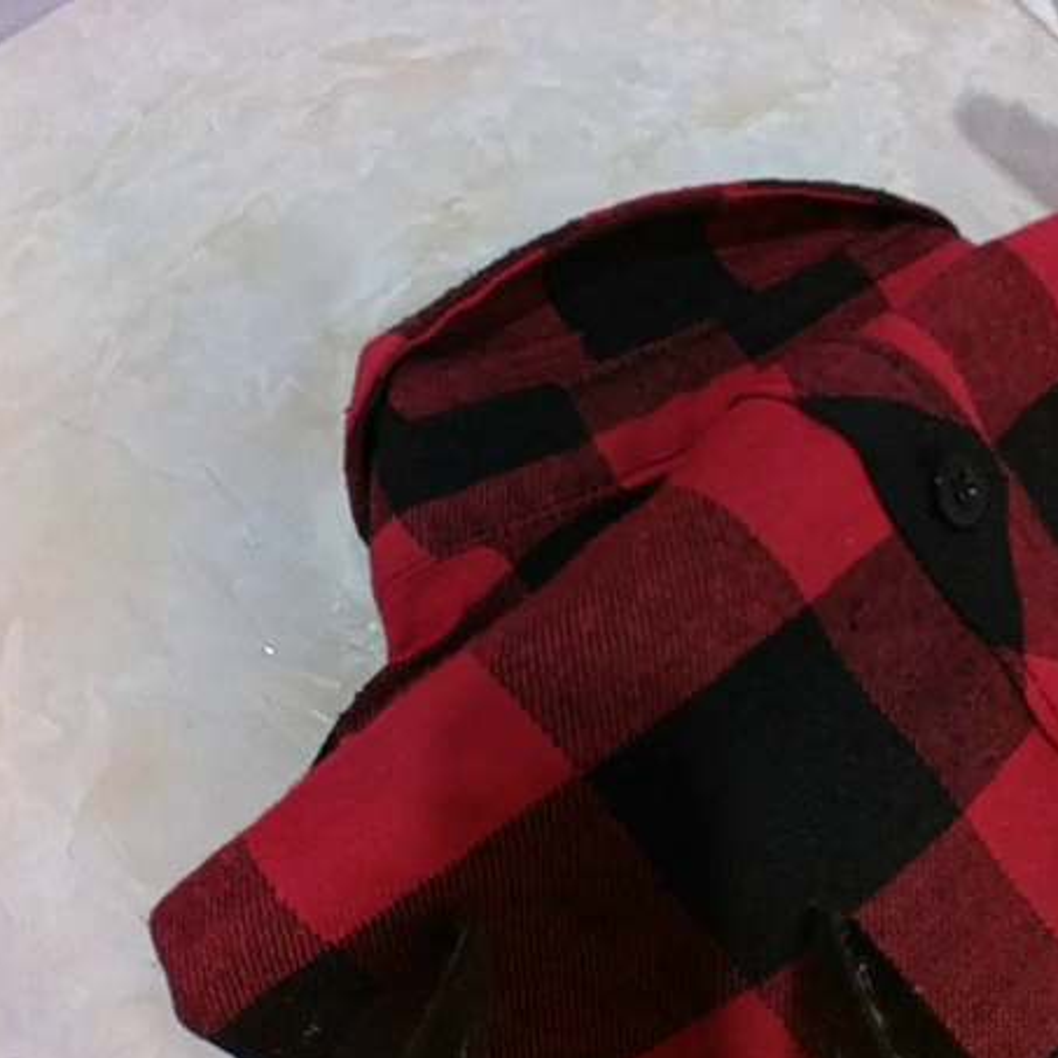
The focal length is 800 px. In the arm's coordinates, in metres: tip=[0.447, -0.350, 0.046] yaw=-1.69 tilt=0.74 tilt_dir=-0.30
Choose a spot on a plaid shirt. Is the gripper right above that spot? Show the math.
Plaid shirt: pixel (869, 566)
Where the gripper would land: (646, 954)
Gap right in the picture ≈ 0.032 m
Gap up in the picture ≈ 0.054 m
Picture right, in the arm's axes = (cos(yaw), sin(yaw)) = (cos(-1.69), sin(-1.69)) = (-0.119, -0.993)
Picture up, in the arm's axes = (-sin(yaw), cos(yaw)) = (0.993, -0.119)
Move = gap right × picture right + gap up × picture up = 0.032 × (-0.119, -0.993) + 0.054 × (0.993, -0.119) = (0.050, -0.038) m
Target = tip + move = (0.447, -0.350) + (0.050, -0.038) = (0.497, -0.388) m
Distance to move = √(0.050² + (-0.038)²) = 0.063 m
Lined up (within 0.02 m)? 0.063 ≥ 0.02, so no
